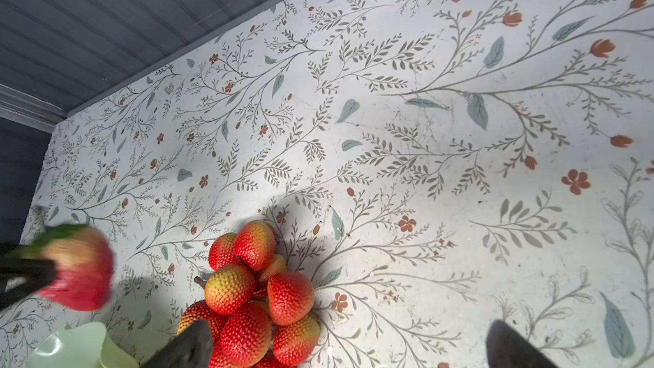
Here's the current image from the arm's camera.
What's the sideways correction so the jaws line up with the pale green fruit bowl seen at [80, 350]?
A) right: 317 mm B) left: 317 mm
B
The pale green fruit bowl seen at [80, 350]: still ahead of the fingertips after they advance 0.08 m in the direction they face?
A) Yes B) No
A
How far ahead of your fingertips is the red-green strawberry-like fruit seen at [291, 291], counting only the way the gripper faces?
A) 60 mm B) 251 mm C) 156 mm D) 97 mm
D
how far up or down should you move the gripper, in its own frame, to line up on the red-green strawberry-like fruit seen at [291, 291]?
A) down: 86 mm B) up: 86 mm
A
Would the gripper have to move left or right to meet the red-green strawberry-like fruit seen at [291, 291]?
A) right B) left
B
